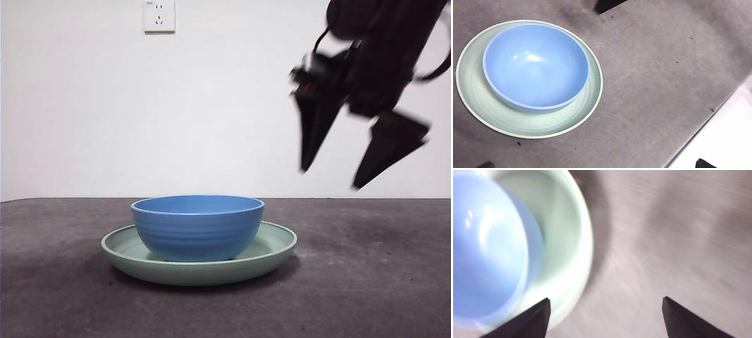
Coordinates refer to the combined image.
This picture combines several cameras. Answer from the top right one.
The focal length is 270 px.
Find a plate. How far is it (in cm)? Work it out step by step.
Position in the image: (474, 99)
Endpoints: (455, 79), (602, 79)
Apparent size = 602 - 455 = 147 px
Physical size ≈ 20.1 cm
Distance = focal length * physical size / apparent size = 270 * 20.1 / 147 = 36.9 cm
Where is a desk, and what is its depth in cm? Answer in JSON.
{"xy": [663, 66], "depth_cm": 48.7}
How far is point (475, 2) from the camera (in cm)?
45.5
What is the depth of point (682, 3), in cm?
59.4
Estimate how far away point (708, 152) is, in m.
0.42
